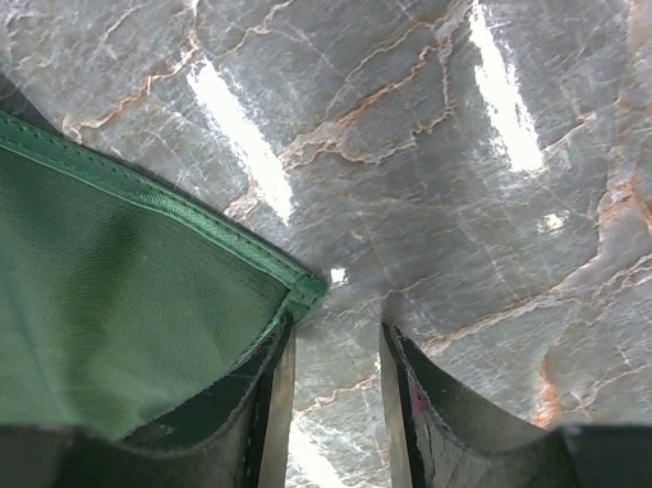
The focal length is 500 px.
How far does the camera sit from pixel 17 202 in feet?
0.446

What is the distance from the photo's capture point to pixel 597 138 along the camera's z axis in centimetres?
11.4

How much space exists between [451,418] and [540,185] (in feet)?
0.226

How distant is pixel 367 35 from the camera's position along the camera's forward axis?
0.109m

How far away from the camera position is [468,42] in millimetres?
107

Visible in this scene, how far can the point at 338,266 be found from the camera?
0.459ft

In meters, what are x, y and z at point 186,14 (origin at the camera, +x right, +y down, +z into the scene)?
(-0.031, -0.050, 0.112)

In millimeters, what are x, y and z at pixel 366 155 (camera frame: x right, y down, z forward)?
(10, -22, 123)

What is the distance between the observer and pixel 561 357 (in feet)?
0.480

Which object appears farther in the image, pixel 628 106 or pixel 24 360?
pixel 24 360

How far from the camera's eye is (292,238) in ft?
0.450

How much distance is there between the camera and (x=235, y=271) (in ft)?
0.472

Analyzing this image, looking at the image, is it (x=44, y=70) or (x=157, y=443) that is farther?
(x=44, y=70)

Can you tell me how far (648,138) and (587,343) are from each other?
62 millimetres

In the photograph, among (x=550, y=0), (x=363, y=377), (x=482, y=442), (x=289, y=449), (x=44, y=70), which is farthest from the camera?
(x=289, y=449)

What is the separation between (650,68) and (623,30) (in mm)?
11

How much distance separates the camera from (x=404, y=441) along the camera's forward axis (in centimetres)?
9.2

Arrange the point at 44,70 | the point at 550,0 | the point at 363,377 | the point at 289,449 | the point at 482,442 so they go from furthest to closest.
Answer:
the point at 289,449 → the point at 363,377 → the point at 44,70 → the point at 550,0 → the point at 482,442

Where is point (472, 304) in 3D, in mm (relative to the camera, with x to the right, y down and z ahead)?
(42, 17, 141)

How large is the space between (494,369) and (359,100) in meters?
0.092

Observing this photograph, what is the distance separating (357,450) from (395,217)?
9.5cm

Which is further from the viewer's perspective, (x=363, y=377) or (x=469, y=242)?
(x=363, y=377)

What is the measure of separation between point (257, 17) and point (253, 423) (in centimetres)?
8.4
